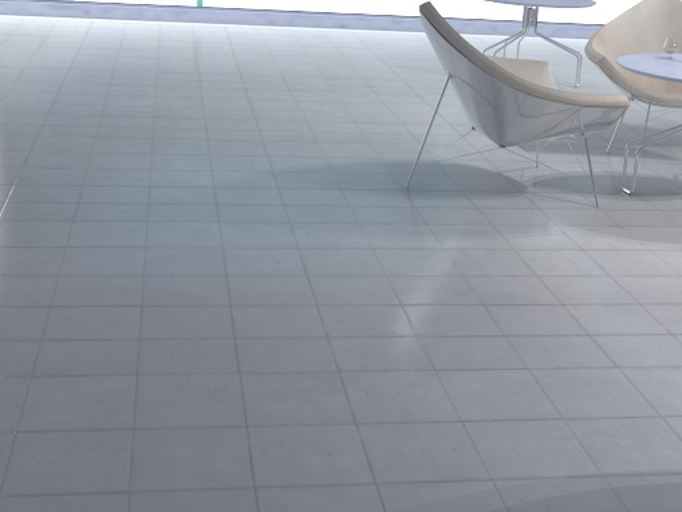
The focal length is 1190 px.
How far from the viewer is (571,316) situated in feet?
11.5

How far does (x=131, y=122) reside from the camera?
225 inches

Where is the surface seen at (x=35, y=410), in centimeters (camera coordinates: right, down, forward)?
(-69, 35, 277)

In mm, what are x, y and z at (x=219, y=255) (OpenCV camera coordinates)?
(-394, -4, 3888)

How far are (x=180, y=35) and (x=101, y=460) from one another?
641cm

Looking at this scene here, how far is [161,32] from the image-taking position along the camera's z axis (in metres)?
8.69

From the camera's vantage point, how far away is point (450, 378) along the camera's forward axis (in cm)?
304

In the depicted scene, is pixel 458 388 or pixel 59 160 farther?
pixel 59 160

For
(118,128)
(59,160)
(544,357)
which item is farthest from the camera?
(118,128)

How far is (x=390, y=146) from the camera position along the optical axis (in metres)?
5.53

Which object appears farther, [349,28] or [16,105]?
[349,28]

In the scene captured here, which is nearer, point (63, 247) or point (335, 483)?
point (335, 483)

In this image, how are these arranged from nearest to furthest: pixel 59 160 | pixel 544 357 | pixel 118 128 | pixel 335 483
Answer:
1. pixel 335 483
2. pixel 544 357
3. pixel 59 160
4. pixel 118 128

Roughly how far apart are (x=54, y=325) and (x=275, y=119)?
113 inches

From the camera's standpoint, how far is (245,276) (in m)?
3.70

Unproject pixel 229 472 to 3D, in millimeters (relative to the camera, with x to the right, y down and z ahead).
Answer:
(-231, 449, 2538)

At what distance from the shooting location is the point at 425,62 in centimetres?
807

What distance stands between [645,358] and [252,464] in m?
1.22

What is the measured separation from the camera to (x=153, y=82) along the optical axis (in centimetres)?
676

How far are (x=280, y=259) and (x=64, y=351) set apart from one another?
96cm

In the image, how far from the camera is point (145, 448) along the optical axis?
8.61 ft

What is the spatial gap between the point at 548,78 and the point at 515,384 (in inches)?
97.1

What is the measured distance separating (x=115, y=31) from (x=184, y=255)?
5145 millimetres
